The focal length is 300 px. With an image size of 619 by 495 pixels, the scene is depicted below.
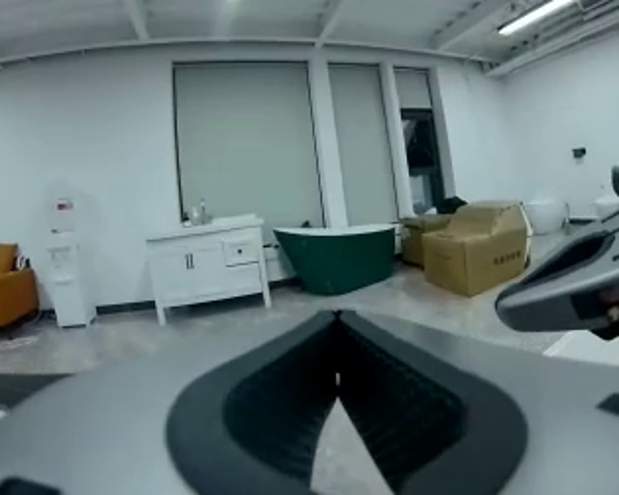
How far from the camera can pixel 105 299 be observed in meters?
2.786

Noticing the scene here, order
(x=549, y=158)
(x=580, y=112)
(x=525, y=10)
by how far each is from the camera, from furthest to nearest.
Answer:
(x=549, y=158), (x=580, y=112), (x=525, y=10)

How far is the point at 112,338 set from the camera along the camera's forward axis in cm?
226.6

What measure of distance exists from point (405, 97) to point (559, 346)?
3.773 metres

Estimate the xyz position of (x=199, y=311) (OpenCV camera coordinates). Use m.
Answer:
(-1.017, 0.619, 2.779)

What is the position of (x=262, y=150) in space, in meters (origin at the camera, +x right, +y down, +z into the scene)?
(-0.527, -1.042, 3.097)

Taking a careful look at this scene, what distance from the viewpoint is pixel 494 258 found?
2.225 meters

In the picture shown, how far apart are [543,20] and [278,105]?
359.8 centimetres

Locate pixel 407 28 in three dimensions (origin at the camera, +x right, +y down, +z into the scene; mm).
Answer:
(1197, -2613, 2829)

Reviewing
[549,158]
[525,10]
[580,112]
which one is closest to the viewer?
[525,10]

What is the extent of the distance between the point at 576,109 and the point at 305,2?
148.32 inches

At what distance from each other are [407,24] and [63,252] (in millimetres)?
4395

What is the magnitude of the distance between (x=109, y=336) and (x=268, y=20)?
336.5 cm

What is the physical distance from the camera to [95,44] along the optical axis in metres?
2.147

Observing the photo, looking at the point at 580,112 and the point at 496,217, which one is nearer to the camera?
the point at 496,217

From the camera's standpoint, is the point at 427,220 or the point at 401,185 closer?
the point at 427,220

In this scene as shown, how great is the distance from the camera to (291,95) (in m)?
3.076

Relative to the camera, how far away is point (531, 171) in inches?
148.01

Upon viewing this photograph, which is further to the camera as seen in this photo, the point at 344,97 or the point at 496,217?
the point at 344,97

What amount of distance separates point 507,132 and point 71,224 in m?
5.807

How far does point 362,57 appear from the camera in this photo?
3.125 meters

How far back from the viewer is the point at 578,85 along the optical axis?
2623 millimetres

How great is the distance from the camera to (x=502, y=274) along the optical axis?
228.0 cm
